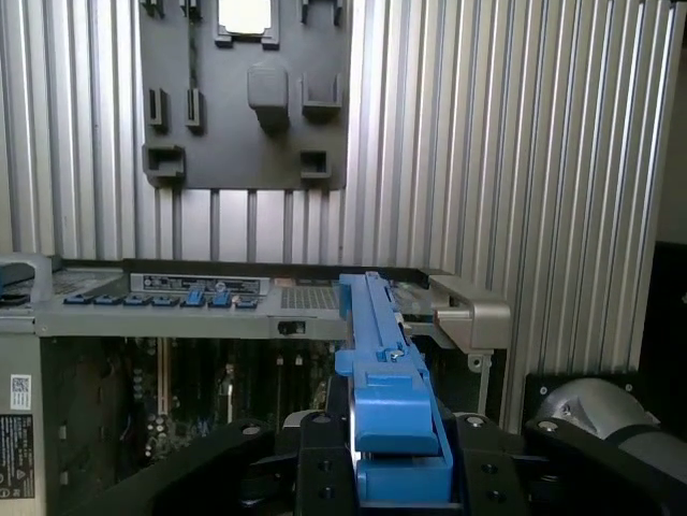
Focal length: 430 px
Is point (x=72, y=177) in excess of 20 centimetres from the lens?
Yes
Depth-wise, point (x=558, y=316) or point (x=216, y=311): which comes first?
point (x=216, y=311)
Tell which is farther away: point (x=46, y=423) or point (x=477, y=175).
point (x=477, y=175)
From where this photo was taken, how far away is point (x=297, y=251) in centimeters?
47.1
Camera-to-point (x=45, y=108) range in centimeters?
42.1
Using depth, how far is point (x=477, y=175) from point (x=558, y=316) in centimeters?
20.9
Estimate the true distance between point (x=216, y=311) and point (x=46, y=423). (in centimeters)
14.5
